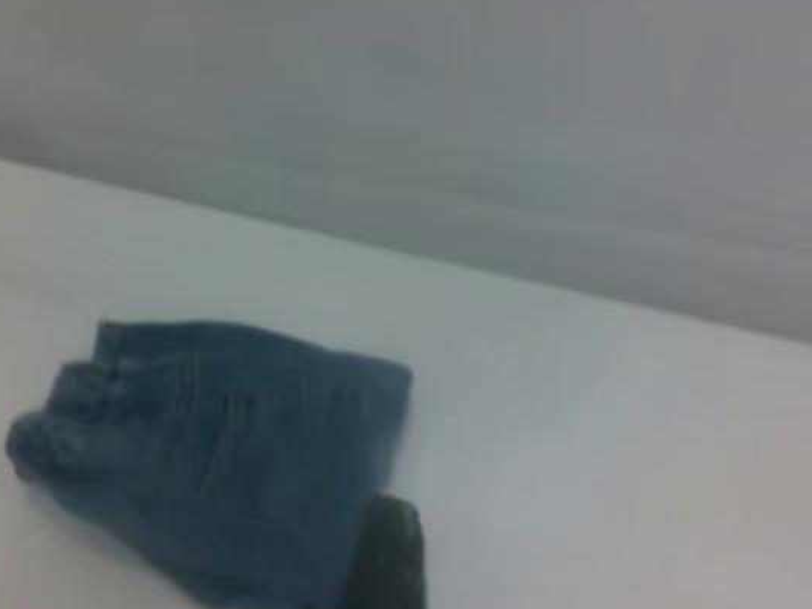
Prompt: Does the width of the pants at (231, 455) exceed 30 centimetres? Write 1 for yes and 0 for no.
Response: 0

